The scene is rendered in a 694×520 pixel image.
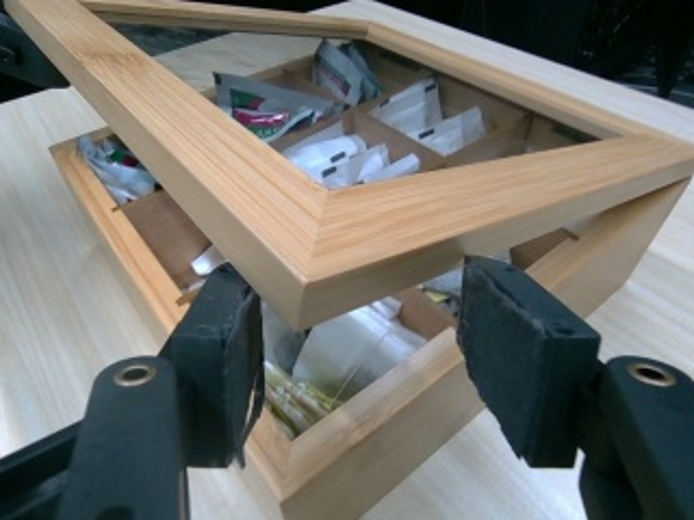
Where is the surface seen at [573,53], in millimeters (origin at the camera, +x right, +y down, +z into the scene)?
(744, -683, 1588)

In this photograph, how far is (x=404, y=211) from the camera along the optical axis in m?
0.099

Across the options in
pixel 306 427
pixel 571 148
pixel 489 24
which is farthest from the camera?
pixel 489 24

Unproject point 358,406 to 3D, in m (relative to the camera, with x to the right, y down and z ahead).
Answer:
(0.003, 0.043, 0.140)

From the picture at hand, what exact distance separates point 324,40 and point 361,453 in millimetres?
265

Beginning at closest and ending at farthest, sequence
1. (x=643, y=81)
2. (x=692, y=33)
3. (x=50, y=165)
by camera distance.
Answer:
(x=50, y=165) → (x=692, y=33) → (x=643, y=81)

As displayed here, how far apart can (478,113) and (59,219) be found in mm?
286

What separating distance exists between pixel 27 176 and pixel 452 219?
37.7cm

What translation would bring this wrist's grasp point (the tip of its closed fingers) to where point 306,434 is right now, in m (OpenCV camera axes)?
(-0.014, 0.044, 0.021)

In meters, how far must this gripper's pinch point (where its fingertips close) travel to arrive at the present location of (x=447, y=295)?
0.099

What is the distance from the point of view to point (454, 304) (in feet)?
0.671

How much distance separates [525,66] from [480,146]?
0.304m

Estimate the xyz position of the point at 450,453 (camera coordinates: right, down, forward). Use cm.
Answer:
(4.4, 8.4, 20.6)

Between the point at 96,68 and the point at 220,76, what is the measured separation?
0.448 feet

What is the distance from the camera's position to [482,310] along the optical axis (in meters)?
0.084

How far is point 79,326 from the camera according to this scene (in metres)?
0.252

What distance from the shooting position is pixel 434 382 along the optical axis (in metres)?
0.147

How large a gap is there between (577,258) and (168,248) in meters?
0.186

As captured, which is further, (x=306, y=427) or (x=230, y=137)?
(x=306, y=427)

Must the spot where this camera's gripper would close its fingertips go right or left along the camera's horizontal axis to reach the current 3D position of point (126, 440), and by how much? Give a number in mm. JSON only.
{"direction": "left", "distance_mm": 26}

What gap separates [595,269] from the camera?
0.667 feet

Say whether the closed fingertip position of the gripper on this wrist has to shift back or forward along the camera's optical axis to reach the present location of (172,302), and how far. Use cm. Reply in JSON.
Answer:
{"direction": "forward", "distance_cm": 5.5}

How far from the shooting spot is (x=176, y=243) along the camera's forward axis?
0.779 feet

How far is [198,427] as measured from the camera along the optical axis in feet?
0.222

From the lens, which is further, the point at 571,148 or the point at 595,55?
the point at 595,55

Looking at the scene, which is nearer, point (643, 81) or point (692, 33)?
point (692, 33)

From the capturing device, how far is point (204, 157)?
0.098 meters
